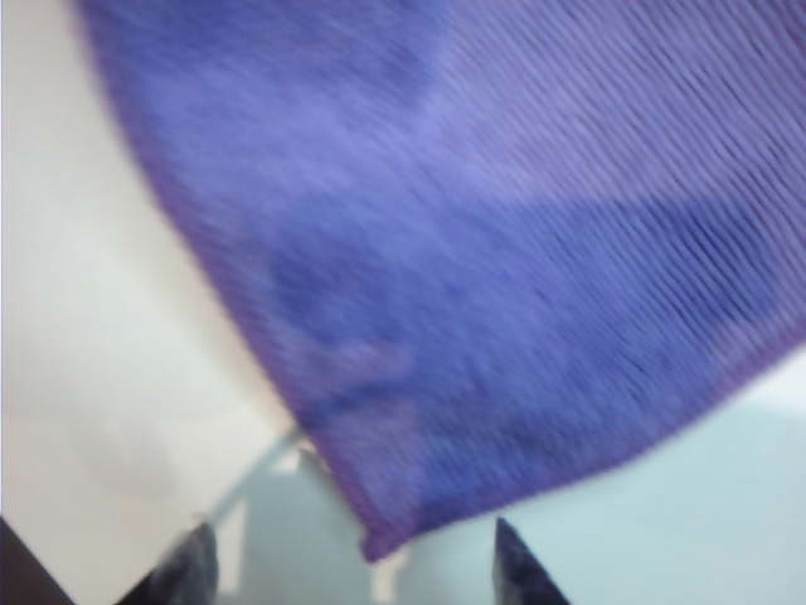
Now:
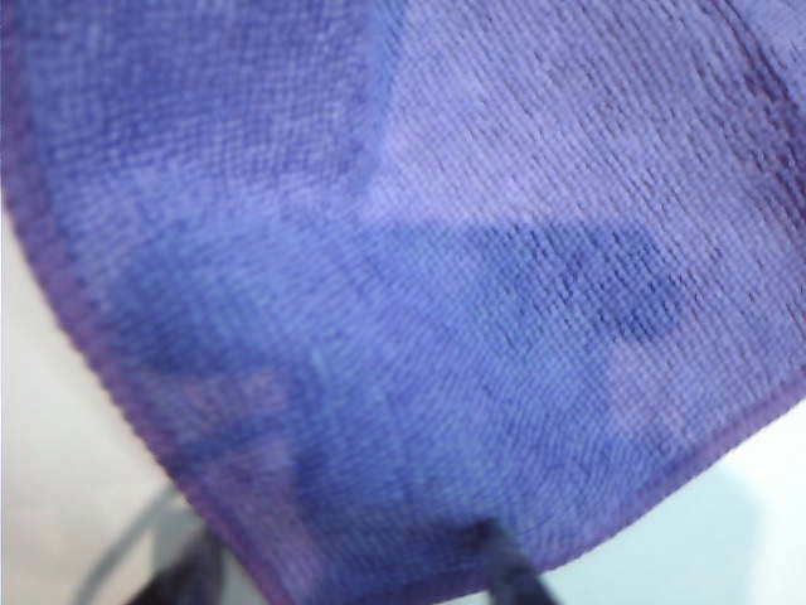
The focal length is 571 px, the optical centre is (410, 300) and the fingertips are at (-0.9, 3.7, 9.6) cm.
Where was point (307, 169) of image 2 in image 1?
[367, 80]
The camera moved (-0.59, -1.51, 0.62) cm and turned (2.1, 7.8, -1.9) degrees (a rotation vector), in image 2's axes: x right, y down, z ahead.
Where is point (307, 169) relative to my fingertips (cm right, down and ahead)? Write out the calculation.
In image 1: (367, 80)
Lens distortion: small
Corrected for the turn = (367, 80) rotated by (-2.1, -7.8, 1.9) degrees = (296, 97)
Parallax in y = 97 - 169 = -72 px
Pixels from centre = 97 - 300 = -203 px
Depth = (focal length * move down - pixels from centre * move ahead) / parallax = (571 * (-1.51) - (-203) * 0.62) / (-72) = (-862.21 - (-125.86)) / (-72) = -736.35 / (-72) = 10.2 cm
Right of the camera = (x - centre x) * depth / focal length = (307 - 410) * 10.2 / 571 = -1.8 cm
Down from the camera = (y - centre y) * depth / focal length = (169 - 300) * 10.2 / 571 = -2.3 cm
Offset = (right, down, depth) - fingertips = (-1.8, -2.3, 10.2) - (-0.9, 3.7, 9.6) = (-0.9, -6.0, 0.6) cm
Would the fingertips close on that exact spot? no
